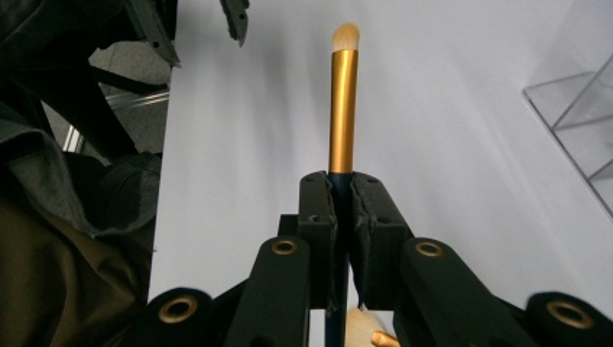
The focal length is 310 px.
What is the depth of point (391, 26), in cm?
29.9
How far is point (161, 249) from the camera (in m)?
0.23
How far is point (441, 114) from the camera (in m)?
0.24
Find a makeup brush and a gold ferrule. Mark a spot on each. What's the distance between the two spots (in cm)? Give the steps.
Makeup brush: pixel (346, 106), depth ≈ 9.0 cm
Gold ferrule: pixel (343, 57), depth ≈ 8.5 cm
Difference in the image plane ≈ 1.3 cm
Depth difference = 9.0 − 8.5 = 0.5 cm
Distance = √(difference in the image plane² + depth difference²) = √(1.3² + 0.5²) = 1.4 cm
